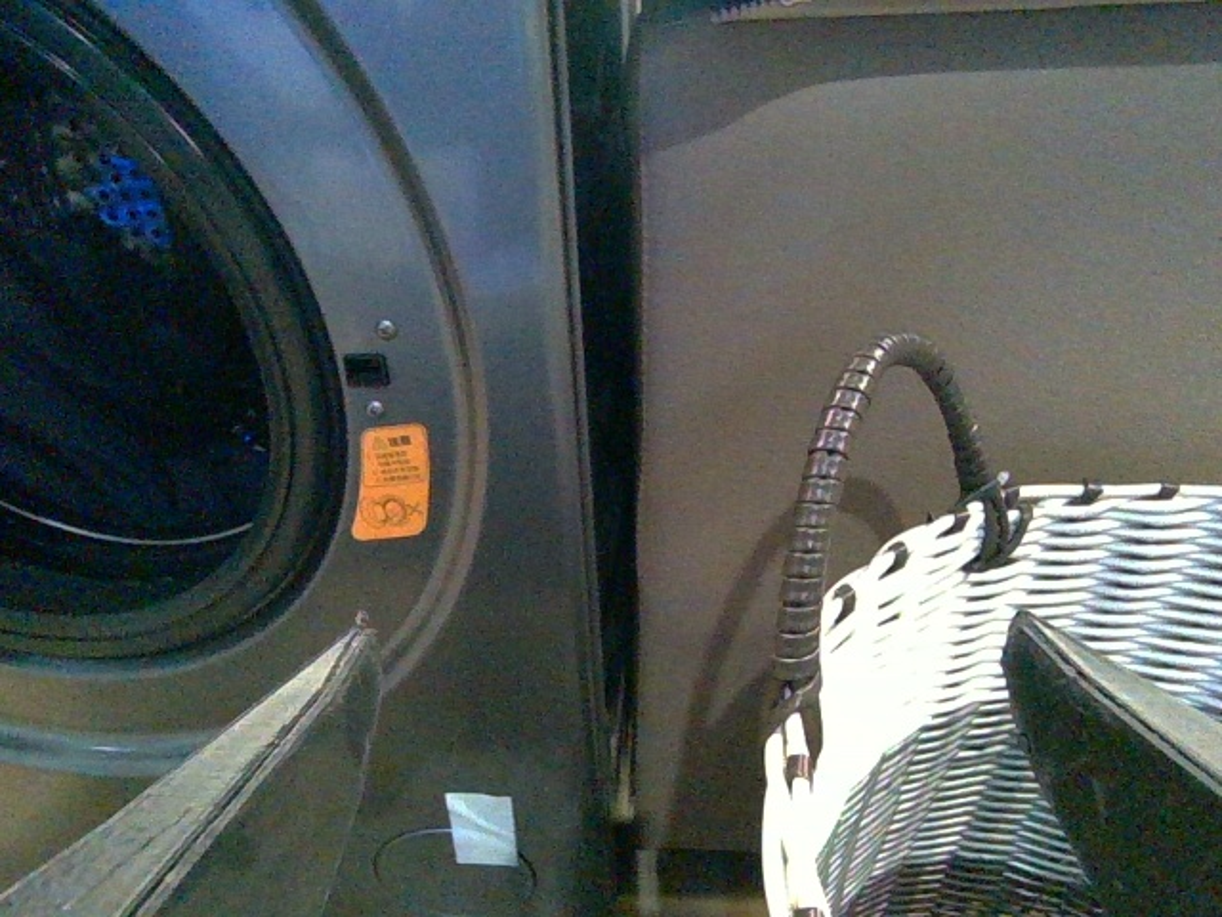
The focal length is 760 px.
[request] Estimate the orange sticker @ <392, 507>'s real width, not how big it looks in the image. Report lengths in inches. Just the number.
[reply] 1.3
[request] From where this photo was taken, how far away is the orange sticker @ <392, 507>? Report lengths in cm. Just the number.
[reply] 35.4
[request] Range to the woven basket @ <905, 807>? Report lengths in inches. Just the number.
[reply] 15.2
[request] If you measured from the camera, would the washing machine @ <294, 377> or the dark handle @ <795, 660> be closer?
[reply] dark handle
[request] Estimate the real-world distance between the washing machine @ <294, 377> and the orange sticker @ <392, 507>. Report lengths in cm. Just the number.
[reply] 7.2
